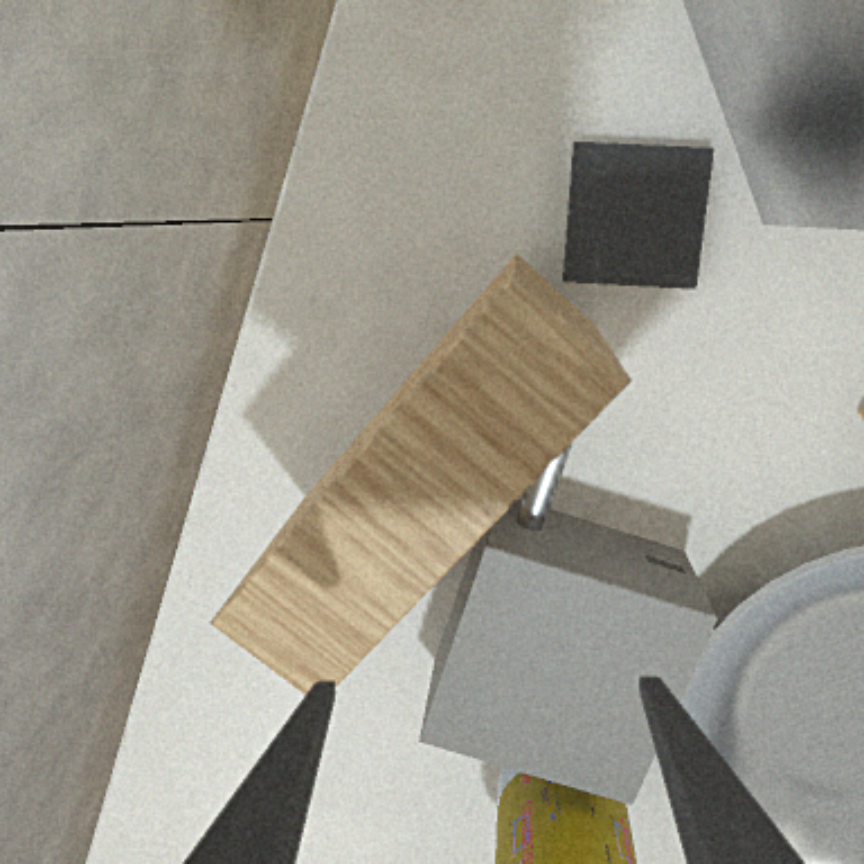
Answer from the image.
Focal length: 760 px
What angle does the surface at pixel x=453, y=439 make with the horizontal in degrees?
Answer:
0°.
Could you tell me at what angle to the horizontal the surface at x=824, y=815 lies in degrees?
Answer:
31°.
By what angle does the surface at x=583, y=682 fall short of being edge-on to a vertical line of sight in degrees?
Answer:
90°.
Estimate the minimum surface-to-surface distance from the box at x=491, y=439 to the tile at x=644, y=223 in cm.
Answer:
0.4 cm.
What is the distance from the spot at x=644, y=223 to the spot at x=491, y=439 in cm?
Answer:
11.2 cm.
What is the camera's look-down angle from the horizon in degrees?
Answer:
73°.
